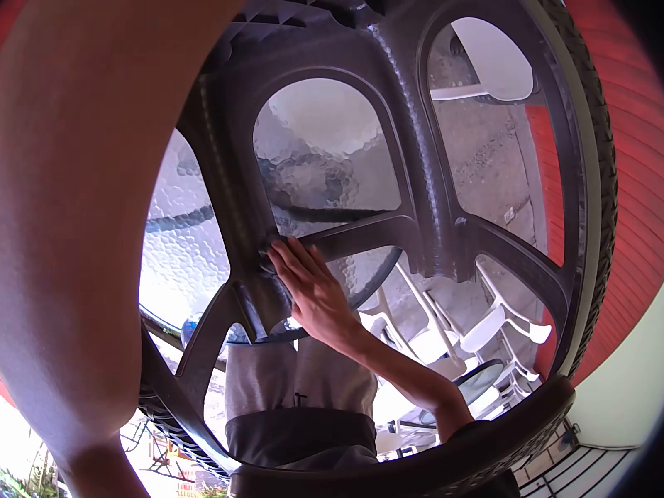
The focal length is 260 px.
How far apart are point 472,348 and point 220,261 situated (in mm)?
1617

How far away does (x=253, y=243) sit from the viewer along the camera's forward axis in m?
0.36

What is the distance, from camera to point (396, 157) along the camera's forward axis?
33.8 centimetres

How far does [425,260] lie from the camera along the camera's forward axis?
430mm

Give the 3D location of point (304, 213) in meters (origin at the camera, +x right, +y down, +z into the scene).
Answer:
(-0.043, -0.056, 0.395)

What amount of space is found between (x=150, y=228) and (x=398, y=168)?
1.289 feet

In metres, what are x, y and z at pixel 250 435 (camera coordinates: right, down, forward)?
(-0.146, 0.362, 0.378)

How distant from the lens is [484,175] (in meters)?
1.28

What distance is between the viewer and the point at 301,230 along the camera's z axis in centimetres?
40.5

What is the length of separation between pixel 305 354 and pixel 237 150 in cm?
44.4

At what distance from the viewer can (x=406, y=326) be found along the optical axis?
1.76 m

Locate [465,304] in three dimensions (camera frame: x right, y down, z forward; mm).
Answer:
(1103, 447, 1849)

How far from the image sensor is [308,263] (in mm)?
366

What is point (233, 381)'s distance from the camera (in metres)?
0.48

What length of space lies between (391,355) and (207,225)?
1.157ft

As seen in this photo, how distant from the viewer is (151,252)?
0.35m
